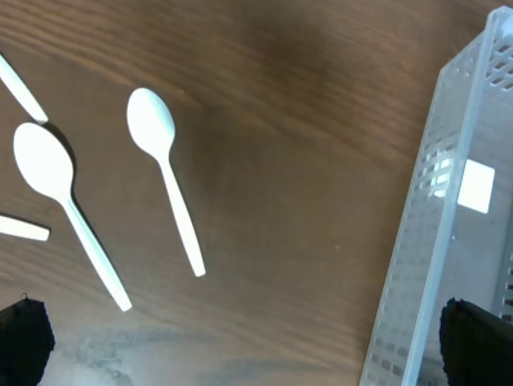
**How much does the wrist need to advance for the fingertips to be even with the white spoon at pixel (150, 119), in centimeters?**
About 27.3 centimeters, forward only.

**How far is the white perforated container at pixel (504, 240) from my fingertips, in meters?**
My estimate: 0.382 meters.

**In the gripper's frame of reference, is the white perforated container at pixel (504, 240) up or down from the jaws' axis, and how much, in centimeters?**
It's 15.2 centimeters down in the gripper's frame.

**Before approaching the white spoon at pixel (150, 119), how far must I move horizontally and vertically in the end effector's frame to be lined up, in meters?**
The gripper should go 0.077 meters to the left and 0.042 meters down.

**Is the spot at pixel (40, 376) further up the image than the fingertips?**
No.

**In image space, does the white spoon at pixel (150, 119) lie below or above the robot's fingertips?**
In the picture, the white spoon at pixel (150, 119) is above the robot's fingertips.

